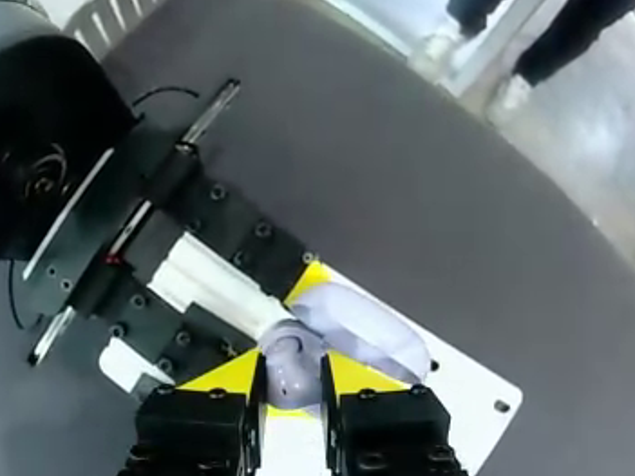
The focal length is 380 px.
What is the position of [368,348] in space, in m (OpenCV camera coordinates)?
(0.015, 0.033, 0.111)

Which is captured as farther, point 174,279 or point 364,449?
point 174,279

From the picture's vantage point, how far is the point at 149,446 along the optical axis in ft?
0.234

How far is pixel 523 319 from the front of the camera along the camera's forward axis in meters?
0.277

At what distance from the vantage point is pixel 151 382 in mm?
217

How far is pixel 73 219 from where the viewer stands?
107 mm

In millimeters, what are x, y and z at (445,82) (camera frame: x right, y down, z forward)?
(414, -494, 1108)

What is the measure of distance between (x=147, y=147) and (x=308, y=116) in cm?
18.6

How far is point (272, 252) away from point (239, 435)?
6.3 cm

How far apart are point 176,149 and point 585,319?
0.351 meters

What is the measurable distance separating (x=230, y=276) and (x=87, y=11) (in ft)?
0.727

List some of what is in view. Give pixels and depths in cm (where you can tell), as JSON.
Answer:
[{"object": "lid", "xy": [369, 324]}, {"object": "board", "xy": [489, 400], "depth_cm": 25.8}, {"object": "case", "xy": [292, 359], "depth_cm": 10.9}]

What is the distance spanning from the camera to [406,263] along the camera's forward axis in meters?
0.274

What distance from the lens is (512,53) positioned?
3.774 ft

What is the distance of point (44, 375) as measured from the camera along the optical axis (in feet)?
0.745

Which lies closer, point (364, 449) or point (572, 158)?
point (364, 449)

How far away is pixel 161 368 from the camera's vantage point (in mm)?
118

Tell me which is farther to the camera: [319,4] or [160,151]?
[319,4]
